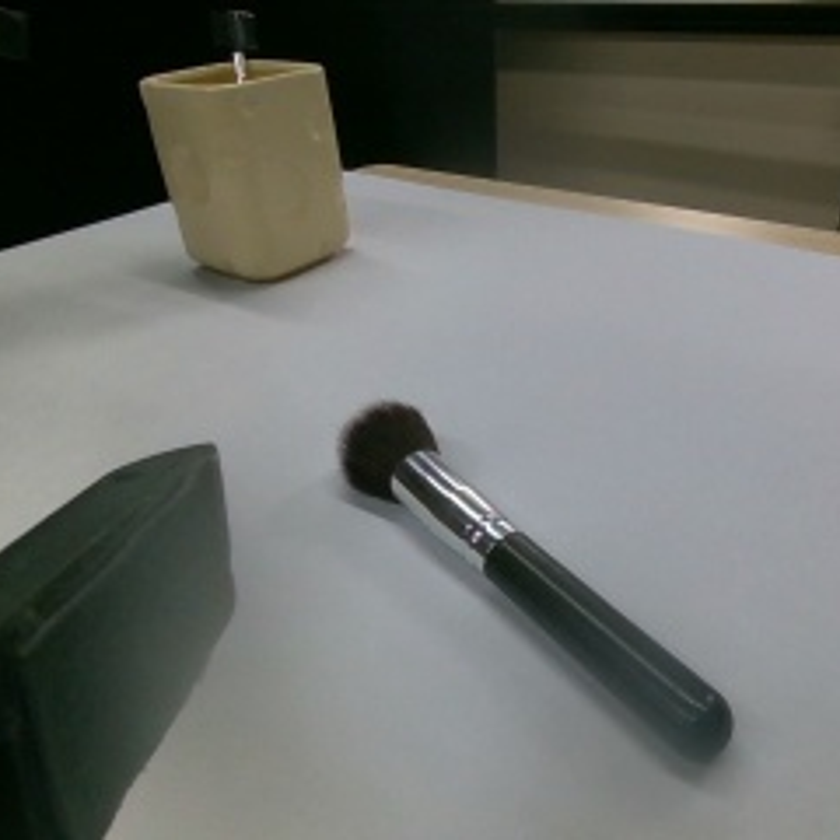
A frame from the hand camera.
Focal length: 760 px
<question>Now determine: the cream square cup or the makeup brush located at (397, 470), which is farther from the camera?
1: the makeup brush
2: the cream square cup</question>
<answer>2: the cream square cup</answer>
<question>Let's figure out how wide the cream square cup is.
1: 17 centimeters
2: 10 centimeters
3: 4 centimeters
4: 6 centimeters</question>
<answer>2: 10 centimeters</answer>
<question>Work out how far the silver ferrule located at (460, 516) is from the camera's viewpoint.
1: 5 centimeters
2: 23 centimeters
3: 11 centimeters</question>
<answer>2: 23 centimeters</answer>
